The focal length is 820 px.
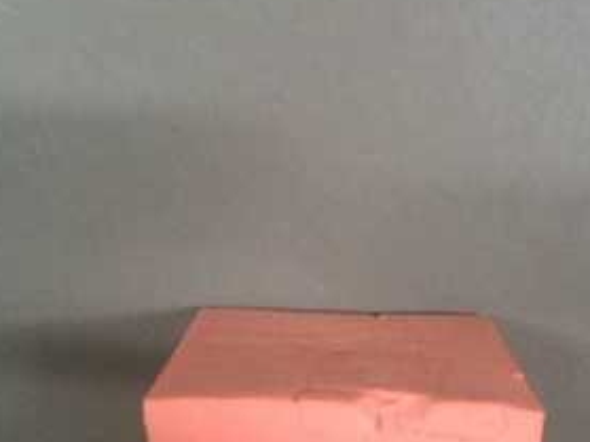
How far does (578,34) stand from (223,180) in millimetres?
81

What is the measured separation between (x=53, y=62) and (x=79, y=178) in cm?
2.4

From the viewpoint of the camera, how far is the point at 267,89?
171 mm

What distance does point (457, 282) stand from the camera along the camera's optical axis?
17.5 cm

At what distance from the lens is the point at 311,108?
17.1 centimetres

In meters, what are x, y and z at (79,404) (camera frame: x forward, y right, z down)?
(0.182, -0.045, 0.039)

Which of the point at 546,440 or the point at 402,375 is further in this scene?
the point at 546,440

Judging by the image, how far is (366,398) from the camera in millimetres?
129

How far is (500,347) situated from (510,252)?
0.026 m

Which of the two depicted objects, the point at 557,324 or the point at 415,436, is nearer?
the point at 415,436

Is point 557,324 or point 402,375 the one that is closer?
point 402,375

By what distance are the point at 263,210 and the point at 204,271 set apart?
0.018 meters

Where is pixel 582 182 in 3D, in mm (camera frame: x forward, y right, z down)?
(171, 62, -8)

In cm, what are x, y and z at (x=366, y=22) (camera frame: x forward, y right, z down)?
(16.8, 1.5, -4.1)

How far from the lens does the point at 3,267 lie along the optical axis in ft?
0.587

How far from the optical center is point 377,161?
0.564 feet

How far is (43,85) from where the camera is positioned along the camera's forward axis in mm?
173

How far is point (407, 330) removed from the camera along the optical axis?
0.164 meters

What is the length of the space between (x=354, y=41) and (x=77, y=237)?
0.231 ft

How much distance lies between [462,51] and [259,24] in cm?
4.2

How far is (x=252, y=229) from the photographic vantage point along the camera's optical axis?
175mm
